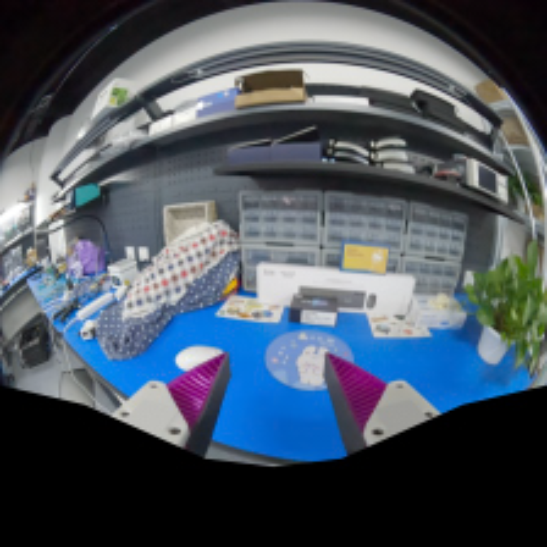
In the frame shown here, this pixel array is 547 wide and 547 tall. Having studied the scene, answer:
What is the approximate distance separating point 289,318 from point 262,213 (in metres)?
0.359

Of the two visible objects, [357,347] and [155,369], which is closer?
[155,369]

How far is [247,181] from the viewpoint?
2.767ft

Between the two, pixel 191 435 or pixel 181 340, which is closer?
pixel 191 435

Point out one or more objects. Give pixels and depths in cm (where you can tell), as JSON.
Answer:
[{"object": "white box", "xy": [321, 289], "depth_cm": 67.5}, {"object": "green plant", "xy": [509, 304]}]

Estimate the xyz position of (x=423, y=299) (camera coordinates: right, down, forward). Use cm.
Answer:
(51.0, 9.0, 59.3)

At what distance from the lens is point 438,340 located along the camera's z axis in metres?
0.483

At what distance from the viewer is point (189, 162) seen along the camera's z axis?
0.873m

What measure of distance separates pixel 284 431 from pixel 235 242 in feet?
2.262

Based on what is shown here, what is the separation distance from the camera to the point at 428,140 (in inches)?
21.67

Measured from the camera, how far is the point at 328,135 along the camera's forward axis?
68.9cm

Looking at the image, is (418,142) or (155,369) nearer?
(155,369)

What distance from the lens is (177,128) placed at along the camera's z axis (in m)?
0.627

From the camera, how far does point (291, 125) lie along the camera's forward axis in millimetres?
712

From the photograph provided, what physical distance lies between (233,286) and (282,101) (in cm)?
67.4

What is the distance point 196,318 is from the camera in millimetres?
643

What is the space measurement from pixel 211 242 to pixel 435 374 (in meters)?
0.810

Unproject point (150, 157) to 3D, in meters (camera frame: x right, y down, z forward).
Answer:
(-0.693, -0.645, 0.912)
